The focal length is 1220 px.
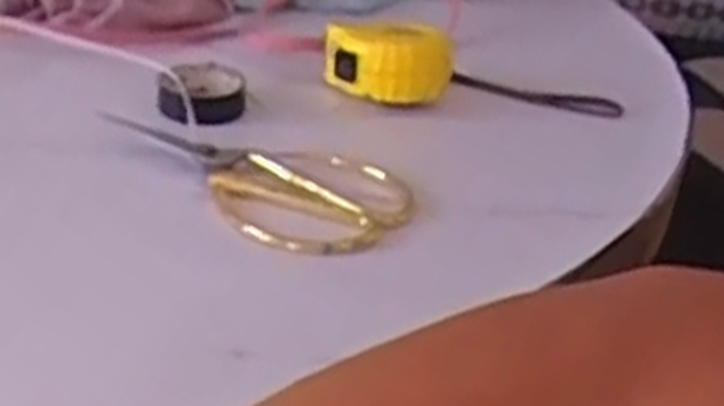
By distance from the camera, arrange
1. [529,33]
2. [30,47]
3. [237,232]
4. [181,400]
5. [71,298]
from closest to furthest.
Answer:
[181,400] < [71,298] < [237,232] < [30,47] < [529,33]

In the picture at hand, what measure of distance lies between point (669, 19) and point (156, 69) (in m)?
1.060

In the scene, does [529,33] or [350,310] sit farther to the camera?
[529,33]

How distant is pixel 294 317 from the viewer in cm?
50.9

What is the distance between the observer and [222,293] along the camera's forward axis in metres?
0.522

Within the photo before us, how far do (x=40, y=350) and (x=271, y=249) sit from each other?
0.404ft

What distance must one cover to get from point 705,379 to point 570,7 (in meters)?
0.675

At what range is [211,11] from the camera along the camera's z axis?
2.718 feet

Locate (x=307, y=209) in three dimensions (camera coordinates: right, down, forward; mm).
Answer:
(-27, 3, 600)

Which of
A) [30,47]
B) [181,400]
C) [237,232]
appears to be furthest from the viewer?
[30,47]

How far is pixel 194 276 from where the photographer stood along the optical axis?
534 millimetres

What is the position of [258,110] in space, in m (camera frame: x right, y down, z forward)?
(-0.061, -0.054, 0.713)

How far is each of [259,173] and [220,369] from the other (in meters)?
0.168

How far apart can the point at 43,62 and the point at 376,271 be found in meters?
0.295

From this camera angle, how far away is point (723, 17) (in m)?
1.655

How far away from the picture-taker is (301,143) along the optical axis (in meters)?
0.682

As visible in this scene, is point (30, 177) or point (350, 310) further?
point (30, 177)

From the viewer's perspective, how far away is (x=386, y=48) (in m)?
0.715

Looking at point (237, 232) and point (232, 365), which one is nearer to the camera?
point (232, 365)

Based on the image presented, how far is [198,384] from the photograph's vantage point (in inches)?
18.50

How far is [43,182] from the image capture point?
61.3 centimetres

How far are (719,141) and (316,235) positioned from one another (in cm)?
87.7

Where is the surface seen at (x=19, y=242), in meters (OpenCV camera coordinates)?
(-0.157, 0.018, 0.556)
